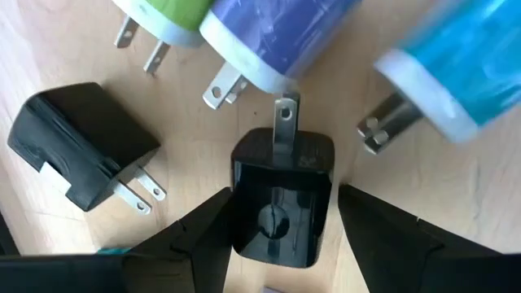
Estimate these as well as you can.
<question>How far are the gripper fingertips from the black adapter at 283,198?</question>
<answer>23 mm.</answer>
